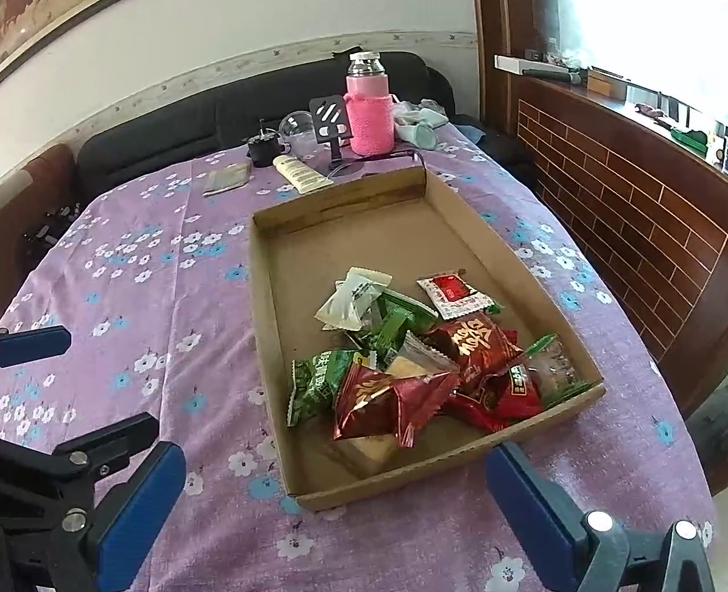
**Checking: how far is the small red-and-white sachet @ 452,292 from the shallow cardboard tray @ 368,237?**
13.2 centimetres

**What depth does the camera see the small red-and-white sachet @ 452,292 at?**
26.8 centimetres

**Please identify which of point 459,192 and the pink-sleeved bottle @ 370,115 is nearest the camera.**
point 459,192

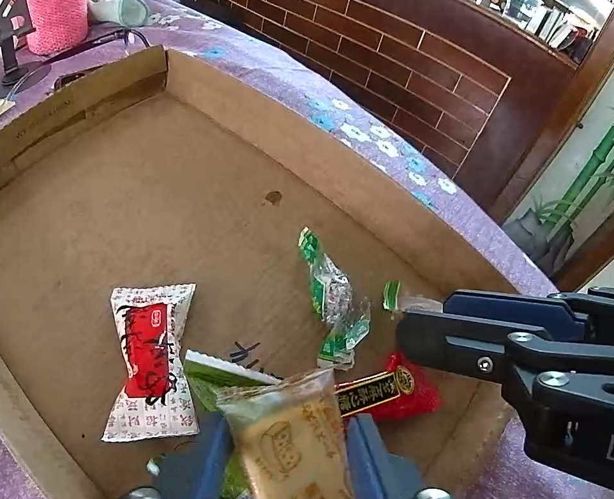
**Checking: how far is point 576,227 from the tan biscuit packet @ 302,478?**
101.4 centimetres

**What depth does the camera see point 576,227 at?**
83.8 centimetres

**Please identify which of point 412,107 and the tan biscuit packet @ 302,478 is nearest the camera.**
the tan biscuit packet @ 302,478

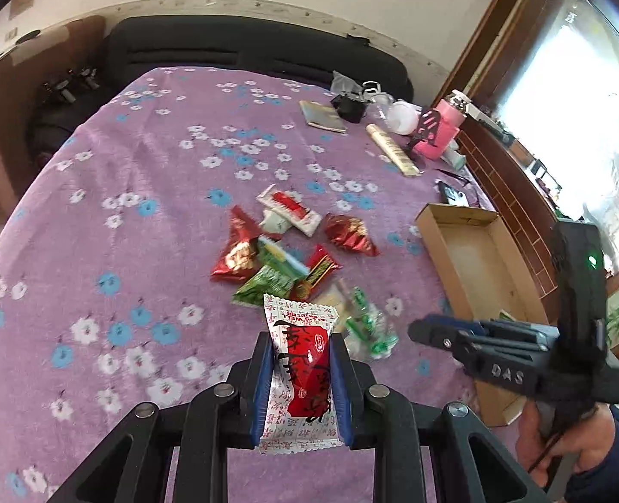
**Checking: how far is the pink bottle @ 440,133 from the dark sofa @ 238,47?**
118.5 centimetres

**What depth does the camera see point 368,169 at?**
42.0 centimetres

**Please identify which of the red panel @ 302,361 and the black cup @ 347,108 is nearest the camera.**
the red panel

